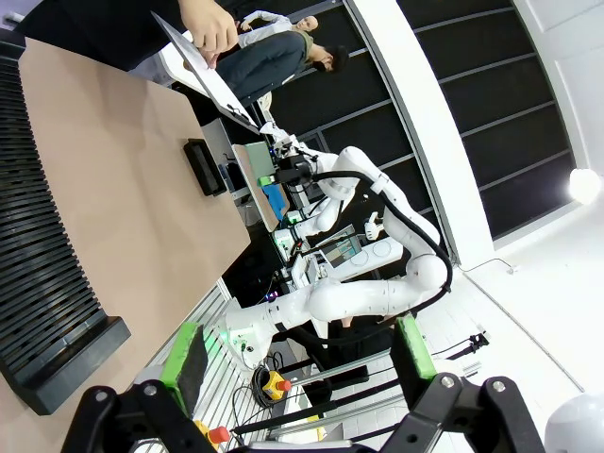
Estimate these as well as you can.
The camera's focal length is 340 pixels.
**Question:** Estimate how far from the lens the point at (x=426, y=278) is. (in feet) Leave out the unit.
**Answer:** 3.1

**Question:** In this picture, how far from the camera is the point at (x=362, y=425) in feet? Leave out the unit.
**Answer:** 9.9

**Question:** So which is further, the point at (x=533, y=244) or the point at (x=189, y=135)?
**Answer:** point at (x=533, y=244)

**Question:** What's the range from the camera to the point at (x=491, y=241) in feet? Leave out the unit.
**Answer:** 15.2

